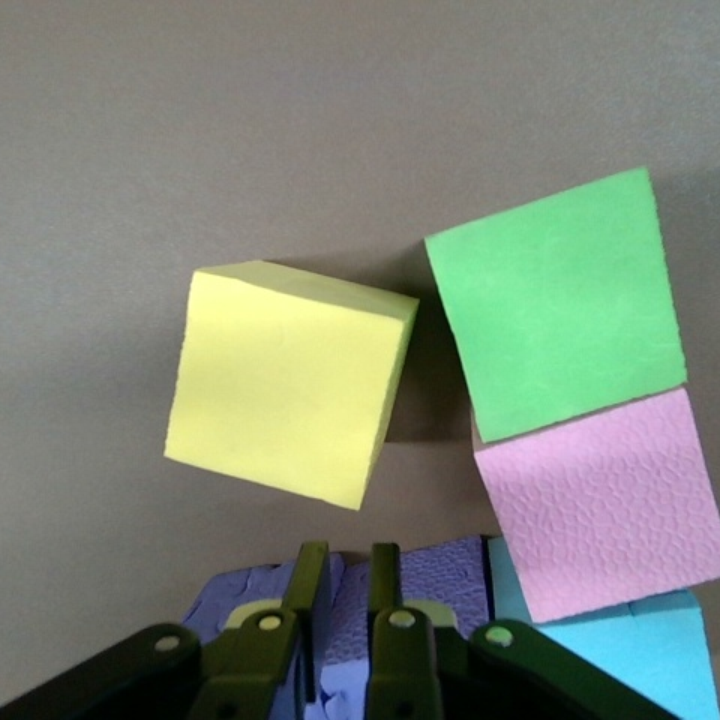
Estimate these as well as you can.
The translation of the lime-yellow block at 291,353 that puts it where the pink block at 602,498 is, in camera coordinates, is 9 centimeters to the right, 4 centimeters down and 0 centimeters back.
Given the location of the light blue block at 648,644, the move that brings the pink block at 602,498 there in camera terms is 2 centimeters to the right, 5 centimeters down and 1 centimeter forward.
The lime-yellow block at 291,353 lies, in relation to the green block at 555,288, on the left side of it in the image.
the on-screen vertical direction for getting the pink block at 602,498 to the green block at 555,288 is up
